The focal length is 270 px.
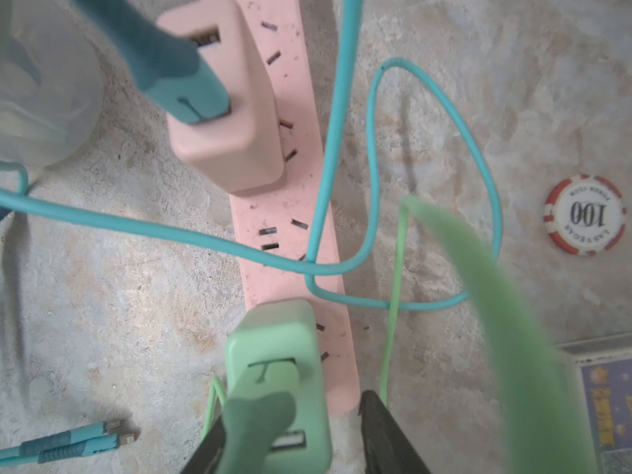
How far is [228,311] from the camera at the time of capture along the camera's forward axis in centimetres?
14.5

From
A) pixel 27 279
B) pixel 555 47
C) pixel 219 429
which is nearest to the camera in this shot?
pixel 219 429

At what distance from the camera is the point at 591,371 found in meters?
0.129

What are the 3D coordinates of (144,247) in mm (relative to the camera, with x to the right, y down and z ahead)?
(-98, 6, 147)

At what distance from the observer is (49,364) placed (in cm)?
13.9

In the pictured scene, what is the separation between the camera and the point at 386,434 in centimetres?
7.0

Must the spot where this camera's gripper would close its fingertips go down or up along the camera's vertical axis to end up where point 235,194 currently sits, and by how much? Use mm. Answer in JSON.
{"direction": "up", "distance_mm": 73}

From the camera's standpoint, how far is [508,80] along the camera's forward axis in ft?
0.535

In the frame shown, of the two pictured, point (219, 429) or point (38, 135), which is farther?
point (38, 135)

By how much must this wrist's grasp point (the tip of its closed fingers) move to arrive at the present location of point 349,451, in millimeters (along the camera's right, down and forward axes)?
(22, 54, 48)

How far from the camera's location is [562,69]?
0.165 m

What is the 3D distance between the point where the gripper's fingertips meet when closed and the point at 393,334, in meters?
0.070

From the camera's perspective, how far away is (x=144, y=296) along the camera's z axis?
0.473 feet

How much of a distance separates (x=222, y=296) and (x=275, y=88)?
0.103 meters

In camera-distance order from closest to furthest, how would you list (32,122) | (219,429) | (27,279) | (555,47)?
1. (219,429)
2. (32,122)
3. (27,279)
4. (555,47)

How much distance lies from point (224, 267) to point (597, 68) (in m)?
0.238

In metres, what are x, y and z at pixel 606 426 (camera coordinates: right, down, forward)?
(0.138, 0.084, 0.128)

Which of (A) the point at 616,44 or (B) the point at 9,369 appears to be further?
(A) the point at 616,44

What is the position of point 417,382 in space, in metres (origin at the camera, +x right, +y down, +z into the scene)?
(0.056, 0.076, 0.145)

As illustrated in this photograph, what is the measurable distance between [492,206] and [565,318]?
70 millimetres

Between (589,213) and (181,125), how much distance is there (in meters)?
0.203

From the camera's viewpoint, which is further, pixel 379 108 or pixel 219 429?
pixel 379 108

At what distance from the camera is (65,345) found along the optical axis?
0.459ft

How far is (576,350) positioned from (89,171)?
27.6 cm

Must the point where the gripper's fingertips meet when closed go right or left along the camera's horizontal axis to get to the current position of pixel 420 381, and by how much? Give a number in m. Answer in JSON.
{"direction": "right", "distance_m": 0.062}

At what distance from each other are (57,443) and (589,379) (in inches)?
10.19

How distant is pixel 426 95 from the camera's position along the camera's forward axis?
161 millimetres
